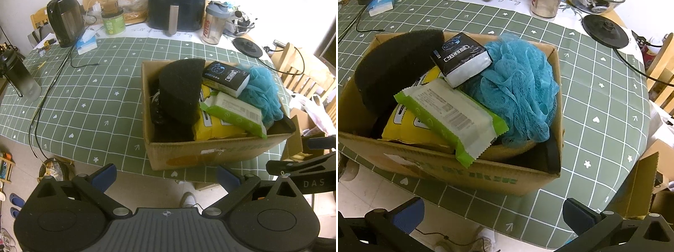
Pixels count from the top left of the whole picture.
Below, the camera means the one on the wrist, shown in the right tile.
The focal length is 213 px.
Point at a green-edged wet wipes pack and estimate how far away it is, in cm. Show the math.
Location: (451, 115)
Edge pixels: (433, 131), (467, 95)
Size in the image = √((467 − 433)² + (131 − 95)²) = 50 px
Actual size ≈ 4.7 cm
Distance = focal length × actual size / size in the image = 213 × 4.7 / 50 = 20.0 cm
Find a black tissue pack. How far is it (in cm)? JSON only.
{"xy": [463, 59], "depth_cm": 18.7}
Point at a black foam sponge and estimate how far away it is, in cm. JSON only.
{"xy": [395, 66], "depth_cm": 19.6}
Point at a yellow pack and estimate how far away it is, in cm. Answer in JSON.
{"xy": [406, 127], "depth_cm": 20.1}
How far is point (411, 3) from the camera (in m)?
0.518
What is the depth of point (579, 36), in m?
0.467
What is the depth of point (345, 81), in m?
0.405
